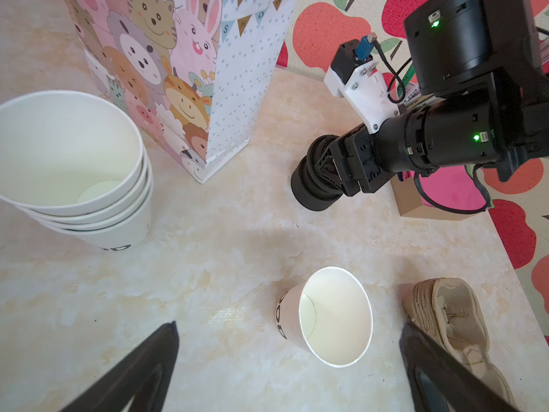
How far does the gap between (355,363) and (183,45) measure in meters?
0.411

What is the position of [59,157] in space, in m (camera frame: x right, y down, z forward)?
(-0.182, -0.039, 0.208)

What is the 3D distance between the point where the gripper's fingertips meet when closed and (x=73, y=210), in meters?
0.157

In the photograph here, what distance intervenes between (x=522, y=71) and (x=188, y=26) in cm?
22.4

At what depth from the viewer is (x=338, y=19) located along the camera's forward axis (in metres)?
0.476

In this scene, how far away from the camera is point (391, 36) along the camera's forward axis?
0.512 metres

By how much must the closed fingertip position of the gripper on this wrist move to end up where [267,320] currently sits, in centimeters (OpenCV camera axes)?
(-1.5, 9.5, 21.7)

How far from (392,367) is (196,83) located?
0.439 metres

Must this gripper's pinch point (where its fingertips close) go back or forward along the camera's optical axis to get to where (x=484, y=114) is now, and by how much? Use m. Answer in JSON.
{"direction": "forward", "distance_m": 0.048}

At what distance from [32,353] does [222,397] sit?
0.188 m

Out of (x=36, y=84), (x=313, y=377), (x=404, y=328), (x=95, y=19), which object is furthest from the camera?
(x=36, y=84)

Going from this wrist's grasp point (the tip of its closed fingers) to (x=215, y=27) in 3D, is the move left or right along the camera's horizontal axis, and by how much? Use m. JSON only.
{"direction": "left", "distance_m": 0.047}

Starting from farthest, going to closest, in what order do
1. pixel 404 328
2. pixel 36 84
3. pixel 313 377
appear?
pixel 36 84, pixel 313 377, pixel 404 328

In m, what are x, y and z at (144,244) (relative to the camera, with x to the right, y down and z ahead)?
(-0.161, 0.045, 0.300)

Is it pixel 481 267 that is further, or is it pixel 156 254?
pixel 481 267

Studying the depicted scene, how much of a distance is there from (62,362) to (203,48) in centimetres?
30.4

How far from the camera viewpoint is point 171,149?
0.338 meters

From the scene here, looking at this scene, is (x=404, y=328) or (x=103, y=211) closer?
(x=404, y=328)

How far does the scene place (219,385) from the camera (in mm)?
272

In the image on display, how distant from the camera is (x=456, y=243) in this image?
0.500m

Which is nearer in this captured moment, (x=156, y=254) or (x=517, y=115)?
(x=517, y=115)

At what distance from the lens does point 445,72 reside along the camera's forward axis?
0.147m

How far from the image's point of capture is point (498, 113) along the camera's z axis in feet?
0.458

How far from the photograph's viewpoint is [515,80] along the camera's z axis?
0.423 feet

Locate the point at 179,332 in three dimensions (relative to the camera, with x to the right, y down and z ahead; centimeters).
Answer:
(-10.9, 13.8, 27.9)

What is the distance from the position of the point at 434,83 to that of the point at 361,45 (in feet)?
0.313

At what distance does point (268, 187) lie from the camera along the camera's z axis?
1.283 ft
